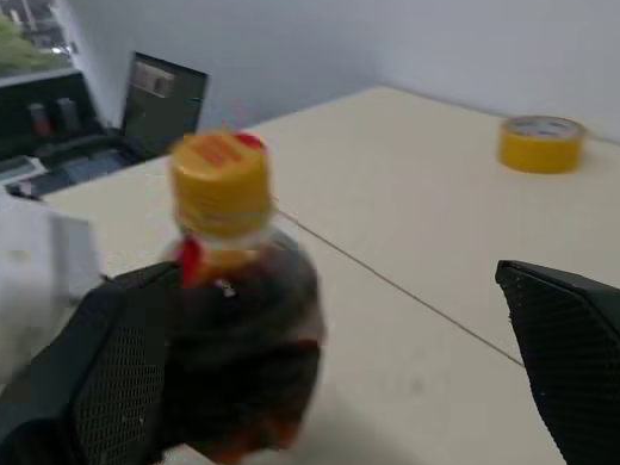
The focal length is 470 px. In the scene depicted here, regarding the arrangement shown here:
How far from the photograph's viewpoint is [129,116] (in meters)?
0.887

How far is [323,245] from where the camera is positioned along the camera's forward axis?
1.301ft

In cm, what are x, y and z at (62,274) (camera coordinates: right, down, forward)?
(-6.3, 1.1, 11.7)

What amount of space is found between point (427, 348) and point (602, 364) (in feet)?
0.775

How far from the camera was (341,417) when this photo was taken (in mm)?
259

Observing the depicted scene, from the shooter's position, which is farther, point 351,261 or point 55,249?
point 351,261

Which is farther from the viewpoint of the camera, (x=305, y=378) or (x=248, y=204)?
(x=305, y=378)

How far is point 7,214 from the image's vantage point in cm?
12.6

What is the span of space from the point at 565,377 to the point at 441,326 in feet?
0.793

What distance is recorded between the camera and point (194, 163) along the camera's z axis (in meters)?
0.120

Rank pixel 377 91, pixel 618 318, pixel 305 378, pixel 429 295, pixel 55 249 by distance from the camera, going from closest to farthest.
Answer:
pixel 618 318
pixel 55 249
pixel 305 378
pixel 429 295
pixel 377 91

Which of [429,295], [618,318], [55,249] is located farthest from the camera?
[429,295]

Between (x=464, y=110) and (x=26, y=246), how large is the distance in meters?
0.630

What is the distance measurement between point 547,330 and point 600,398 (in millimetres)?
15

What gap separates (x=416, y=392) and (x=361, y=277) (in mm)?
108

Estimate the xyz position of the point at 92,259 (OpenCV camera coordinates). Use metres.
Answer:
(-0.063, 0.008, 0.133)

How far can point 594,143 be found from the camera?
1.784 feet

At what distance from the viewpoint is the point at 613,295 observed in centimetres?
7.6

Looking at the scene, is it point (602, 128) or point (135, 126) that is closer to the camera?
point (602, 128)

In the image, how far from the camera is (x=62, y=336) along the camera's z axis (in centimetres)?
6.6

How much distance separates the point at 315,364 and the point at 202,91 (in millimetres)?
682

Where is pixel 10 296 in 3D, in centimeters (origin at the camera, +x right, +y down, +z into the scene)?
(-7.0, 1.5, 10.6)

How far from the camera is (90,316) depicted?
0.070m
